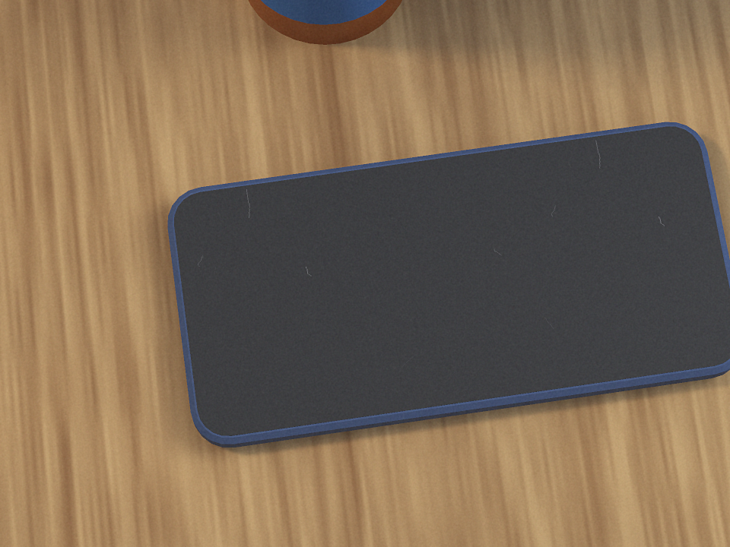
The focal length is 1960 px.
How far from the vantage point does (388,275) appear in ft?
1.791

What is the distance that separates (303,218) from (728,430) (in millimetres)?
132

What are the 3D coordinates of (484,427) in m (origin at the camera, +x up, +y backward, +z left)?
(-0.043, -0.542, -0.033)

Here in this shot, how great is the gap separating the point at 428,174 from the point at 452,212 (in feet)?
0.043

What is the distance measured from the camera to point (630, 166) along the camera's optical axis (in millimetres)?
554

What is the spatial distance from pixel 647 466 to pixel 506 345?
0.051 metres

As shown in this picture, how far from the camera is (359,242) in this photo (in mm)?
548

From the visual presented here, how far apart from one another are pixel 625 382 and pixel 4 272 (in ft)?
0.581

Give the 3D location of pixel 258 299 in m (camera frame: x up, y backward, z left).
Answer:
(-0.007, -0.544, 0.029)

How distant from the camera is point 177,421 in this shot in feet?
1.782

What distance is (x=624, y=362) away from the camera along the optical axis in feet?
1.767

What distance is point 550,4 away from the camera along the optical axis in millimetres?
577

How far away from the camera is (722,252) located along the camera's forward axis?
0.547 m

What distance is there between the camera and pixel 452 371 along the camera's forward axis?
0.538 metres
